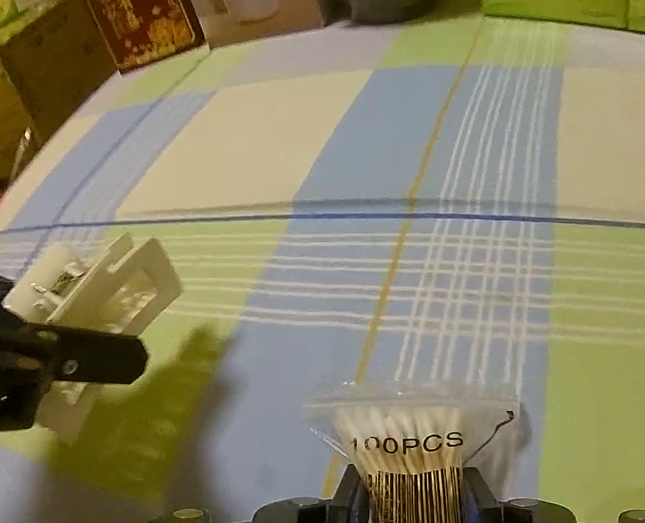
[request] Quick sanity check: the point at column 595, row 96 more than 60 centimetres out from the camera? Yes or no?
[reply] No.
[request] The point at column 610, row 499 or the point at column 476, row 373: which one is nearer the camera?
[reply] point at column 610, row 499
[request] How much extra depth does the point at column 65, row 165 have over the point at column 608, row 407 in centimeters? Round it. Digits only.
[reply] 29
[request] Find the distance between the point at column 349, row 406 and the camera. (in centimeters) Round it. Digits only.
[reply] 15
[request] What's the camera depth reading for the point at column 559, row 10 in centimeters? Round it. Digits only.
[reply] 40
